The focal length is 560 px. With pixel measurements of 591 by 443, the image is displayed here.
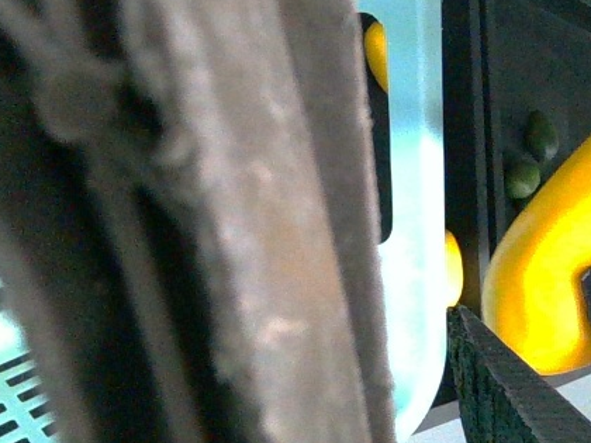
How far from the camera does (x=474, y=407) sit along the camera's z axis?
0.088m

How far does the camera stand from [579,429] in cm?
6.8

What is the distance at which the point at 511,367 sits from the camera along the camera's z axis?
0.266 ft

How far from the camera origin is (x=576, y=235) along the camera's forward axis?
6.99 inches

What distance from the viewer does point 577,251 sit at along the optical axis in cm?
17.8
